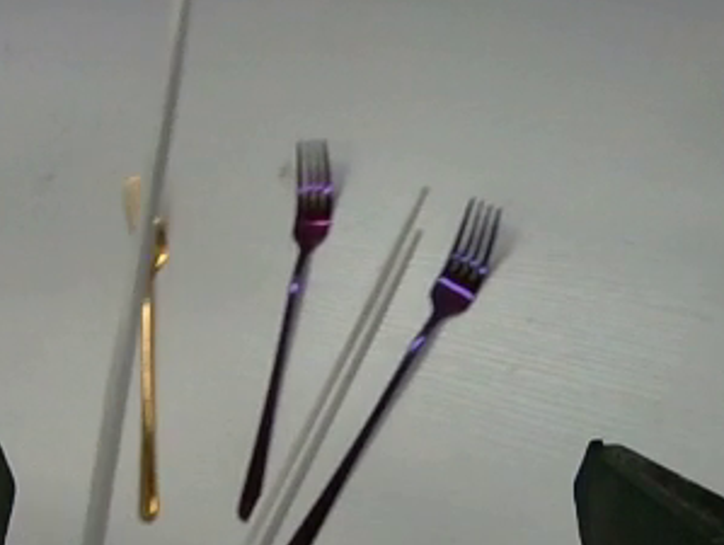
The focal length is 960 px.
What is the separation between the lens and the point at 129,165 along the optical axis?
0.62 metres

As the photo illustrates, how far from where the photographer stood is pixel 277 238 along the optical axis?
55.5 centimetres

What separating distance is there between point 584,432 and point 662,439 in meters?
0.03

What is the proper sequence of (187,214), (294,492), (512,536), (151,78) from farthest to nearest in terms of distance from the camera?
1. (151,78)
2. (187,214)
3. (294,492)
4. (512,536)

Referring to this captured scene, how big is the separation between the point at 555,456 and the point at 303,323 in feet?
0.52

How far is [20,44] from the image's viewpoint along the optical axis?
714 mm

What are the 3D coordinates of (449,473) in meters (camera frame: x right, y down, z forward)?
(0.042, 0.098, 0.465)

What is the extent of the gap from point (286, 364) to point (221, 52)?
0.22 m

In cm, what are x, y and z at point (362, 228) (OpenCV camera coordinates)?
(-0.1, -2.4, 53.3)

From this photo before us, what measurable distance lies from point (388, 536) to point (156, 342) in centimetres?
19.1

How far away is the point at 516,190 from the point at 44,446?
32.2 centimetres

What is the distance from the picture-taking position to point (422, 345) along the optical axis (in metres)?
0.49

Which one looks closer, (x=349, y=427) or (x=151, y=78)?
(x=349, y=427)

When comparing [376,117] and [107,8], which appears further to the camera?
[107,8]

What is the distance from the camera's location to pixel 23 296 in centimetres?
62.6

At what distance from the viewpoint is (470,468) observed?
18.18 inches

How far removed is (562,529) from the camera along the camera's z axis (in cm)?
43.4

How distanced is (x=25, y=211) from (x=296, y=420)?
0.27m

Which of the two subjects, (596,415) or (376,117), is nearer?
(596,415)

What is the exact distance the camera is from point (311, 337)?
0.52 m

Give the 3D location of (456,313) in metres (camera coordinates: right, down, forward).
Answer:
(0.047, 0.021, 0.491)

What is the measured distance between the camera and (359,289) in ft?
1.71

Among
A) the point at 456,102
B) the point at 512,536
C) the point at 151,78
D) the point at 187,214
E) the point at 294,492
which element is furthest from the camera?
the point at 151,78
